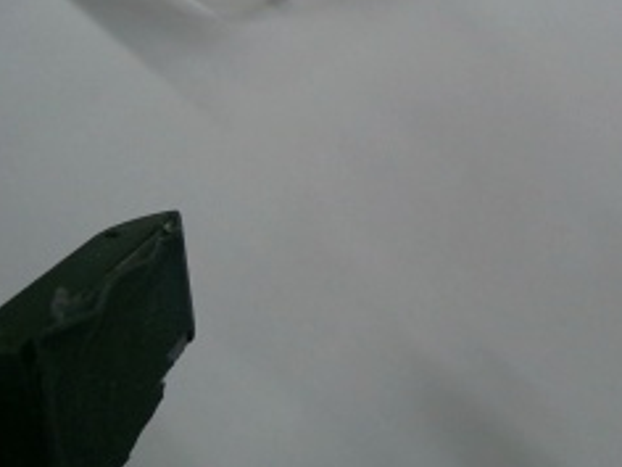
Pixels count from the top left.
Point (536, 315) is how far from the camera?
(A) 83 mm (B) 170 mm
B
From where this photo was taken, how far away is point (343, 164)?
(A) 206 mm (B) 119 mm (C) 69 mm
A
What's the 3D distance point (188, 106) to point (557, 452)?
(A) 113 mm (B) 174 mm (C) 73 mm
B
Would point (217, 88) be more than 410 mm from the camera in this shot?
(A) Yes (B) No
B
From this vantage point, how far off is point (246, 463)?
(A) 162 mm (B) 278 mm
A
